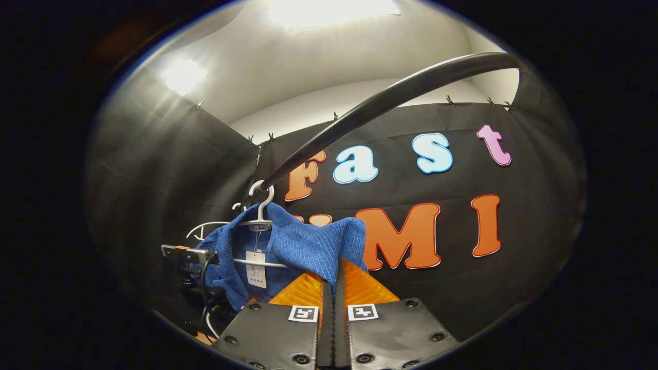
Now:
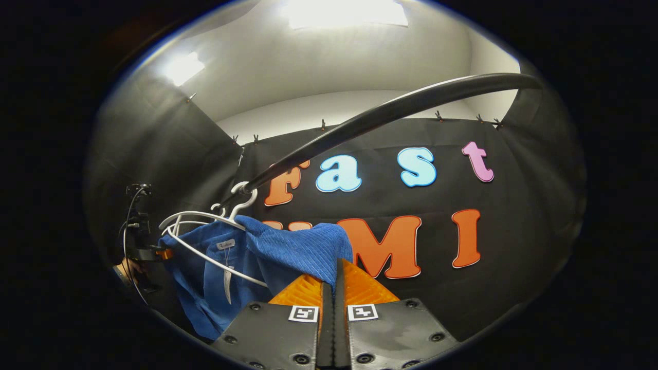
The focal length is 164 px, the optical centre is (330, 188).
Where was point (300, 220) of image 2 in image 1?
[320, 213]
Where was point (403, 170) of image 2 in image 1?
[419, 157]
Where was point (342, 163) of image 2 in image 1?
[357, 153]
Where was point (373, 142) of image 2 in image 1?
[387, 130]
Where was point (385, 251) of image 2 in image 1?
[405, 240]
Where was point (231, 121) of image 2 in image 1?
[243, 122]
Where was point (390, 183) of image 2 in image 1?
[407, 171]
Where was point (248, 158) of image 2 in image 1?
[265, 156]
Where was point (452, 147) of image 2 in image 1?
[467, 131]
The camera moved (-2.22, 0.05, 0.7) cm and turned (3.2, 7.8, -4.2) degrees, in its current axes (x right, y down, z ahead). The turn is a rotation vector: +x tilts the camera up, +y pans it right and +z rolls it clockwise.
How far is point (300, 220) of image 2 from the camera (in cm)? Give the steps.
Match in image 1: (320, 213)
Lens distortion: small
Without the rotation = (320, 213) rotated by (-3.2, -7.8, 4.2) degrees = (295, 221)
Parallax in x = 295 - 300 = -5 px, too small to triangulate
Depth ~ 77.3 cm
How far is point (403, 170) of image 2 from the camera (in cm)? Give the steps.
Match in image 1: (419, 157)
Lens distortion: too large to triangulate
Depth ~ 75.9 cm
